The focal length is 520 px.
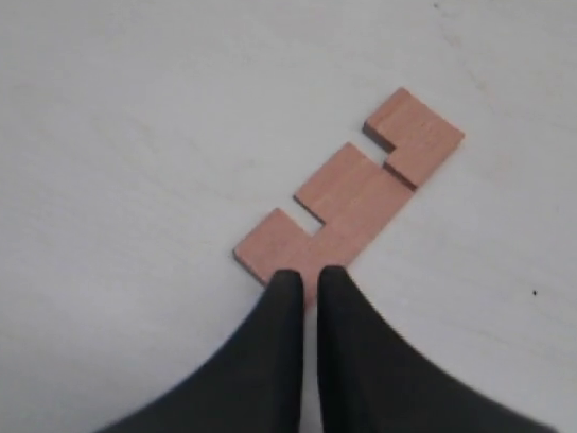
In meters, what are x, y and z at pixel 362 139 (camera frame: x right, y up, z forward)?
(0.023, 0.024, 0.161)

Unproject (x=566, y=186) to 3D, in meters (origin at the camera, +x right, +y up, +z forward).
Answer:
(0.084, 0.009, 0.159)

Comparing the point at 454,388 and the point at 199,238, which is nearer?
the point at 454,388

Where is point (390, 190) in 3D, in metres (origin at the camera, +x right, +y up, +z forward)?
(0.030, 0.008, 0.151)

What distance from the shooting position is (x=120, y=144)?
15.5cm

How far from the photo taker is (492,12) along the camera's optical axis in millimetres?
186

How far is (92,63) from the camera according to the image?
0.546 feet

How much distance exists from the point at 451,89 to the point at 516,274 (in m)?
0.063

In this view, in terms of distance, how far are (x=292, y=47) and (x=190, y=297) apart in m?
0.090

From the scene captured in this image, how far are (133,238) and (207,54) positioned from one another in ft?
0.219

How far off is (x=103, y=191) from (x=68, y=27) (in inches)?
2.49

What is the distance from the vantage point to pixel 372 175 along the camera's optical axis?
15.2 cm

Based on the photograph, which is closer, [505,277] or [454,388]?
[454,388]

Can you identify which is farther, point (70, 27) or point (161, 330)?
point (70, 27)

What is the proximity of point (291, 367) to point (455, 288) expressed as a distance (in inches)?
3.07

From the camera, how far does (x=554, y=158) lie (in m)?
0.163

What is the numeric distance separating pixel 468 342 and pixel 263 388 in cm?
8.7

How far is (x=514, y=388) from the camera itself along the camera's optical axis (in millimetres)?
136

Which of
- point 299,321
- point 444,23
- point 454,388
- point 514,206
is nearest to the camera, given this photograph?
point 454,388

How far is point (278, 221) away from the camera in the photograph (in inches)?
5.75

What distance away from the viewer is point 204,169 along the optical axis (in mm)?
154

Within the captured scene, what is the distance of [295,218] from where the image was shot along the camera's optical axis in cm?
15.0

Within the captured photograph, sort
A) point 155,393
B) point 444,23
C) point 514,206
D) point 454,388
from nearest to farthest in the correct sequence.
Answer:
point 454,388
point 155,393
point 514,206
point 444,23
